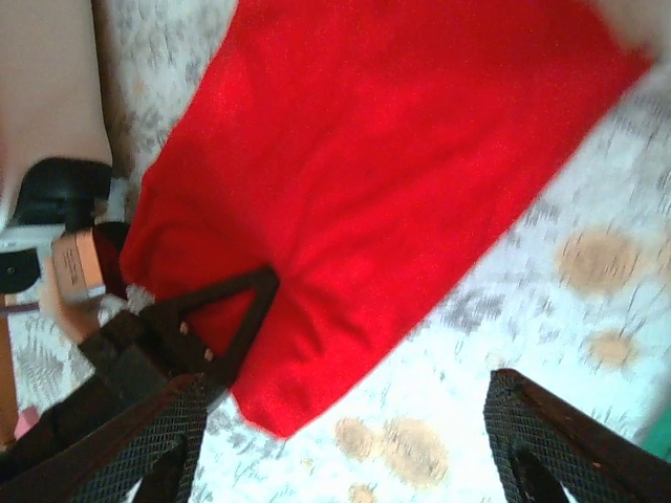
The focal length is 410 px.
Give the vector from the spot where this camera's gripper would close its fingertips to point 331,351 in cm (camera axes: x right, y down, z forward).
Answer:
(-0.5, 2.1, 13.0)

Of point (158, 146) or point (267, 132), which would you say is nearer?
point (267, 132)

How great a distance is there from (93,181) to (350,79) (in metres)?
0.230

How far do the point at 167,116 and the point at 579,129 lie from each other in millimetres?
288

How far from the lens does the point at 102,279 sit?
0.227 metres

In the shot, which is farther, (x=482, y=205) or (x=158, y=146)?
(x=158, y=146)

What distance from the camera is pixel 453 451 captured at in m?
0.218

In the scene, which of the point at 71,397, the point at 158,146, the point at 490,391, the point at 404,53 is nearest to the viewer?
the point at 490,391

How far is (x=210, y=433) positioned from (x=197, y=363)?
0.152 meters

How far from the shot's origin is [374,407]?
0.243 metres

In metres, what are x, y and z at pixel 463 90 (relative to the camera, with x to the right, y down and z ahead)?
(0.057, -0.074, 0.182)

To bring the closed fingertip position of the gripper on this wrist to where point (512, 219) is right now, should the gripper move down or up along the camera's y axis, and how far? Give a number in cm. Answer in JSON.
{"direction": "up", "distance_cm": 4.8}

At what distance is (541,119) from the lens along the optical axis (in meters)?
0.169

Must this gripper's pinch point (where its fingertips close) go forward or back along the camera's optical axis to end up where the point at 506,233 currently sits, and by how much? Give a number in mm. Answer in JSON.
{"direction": "forward", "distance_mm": 92}

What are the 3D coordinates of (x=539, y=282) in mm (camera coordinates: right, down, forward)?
(92, 12, 184)

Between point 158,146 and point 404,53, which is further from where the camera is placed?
point 158,146

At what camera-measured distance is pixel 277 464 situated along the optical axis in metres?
0.299

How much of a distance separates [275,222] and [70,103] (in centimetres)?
19.8

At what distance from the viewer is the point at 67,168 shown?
0.302 m

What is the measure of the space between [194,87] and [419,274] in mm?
220

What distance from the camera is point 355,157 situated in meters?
0.214

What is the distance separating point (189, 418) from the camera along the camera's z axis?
3.41 inches

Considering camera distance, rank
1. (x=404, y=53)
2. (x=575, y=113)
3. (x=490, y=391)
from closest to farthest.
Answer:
1. (x=490, y=391)
2. (x=575, y=113)
3. (x=404, y=53)

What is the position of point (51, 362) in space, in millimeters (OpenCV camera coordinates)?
(-366, 137, 519)

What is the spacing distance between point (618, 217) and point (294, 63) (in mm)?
178

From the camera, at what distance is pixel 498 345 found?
198mm

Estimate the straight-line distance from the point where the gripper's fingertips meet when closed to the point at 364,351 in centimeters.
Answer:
12.7
